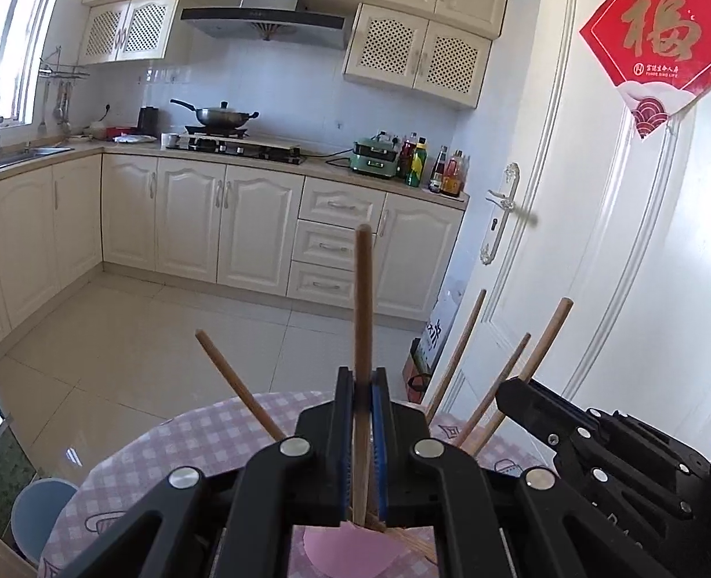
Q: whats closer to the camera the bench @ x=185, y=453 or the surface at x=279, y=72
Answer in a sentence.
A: Between the bench @ x=185, y=453 and the surface at x=279, y=72, the one that comes first in depth is the bench @ x=185, y=453.
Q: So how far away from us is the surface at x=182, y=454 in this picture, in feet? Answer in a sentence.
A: In this image, the depth of the surface at x=182, y=454 is roughly 1.0 feet.
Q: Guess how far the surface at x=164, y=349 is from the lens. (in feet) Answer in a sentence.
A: From the lens, the surface at x=164, y=349 is about 4.6 feet away.
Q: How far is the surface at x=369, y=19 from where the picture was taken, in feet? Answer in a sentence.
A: Looking through the camera, the surface at x=369, y=19 is about 5.0 feet away.
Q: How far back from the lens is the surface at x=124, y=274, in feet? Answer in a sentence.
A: The photo places the surface at x=124, y=274 at a depth of 6.0 feet.
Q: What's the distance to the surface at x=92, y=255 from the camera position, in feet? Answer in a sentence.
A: The estimated depth of the surface at x=92, y=255 from the camera is 5.5 feet.
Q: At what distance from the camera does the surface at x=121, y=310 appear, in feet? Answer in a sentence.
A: The photo places the surface at x=121, y=310 at a depth of 5.1 feet.
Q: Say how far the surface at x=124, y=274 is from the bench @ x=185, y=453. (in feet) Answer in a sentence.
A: Measured point to point, the surface at x=124, y=274 and the bench @ x=185, y=453 are 6.5 feet apart.
